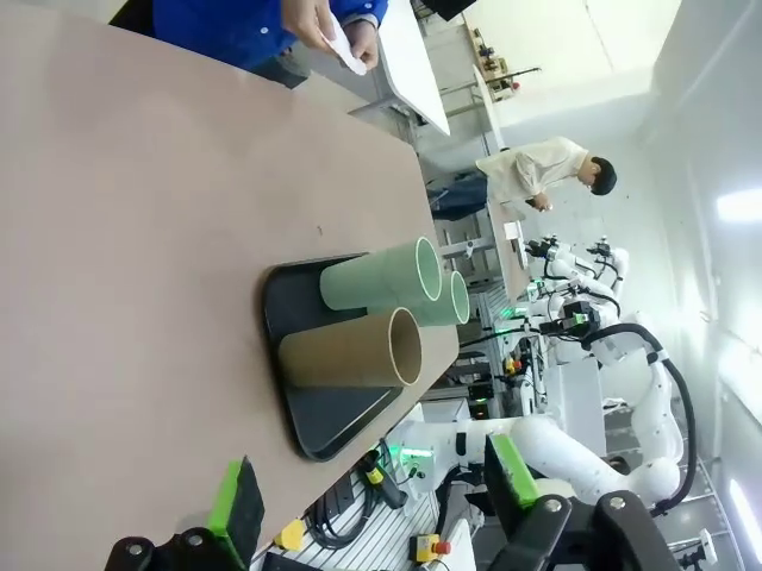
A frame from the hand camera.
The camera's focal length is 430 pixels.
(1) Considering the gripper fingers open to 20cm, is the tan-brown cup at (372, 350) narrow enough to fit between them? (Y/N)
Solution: Y
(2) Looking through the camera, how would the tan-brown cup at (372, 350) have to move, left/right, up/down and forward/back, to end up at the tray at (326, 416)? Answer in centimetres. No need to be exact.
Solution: left by 6cm / down by 11cm / forward by 14cm
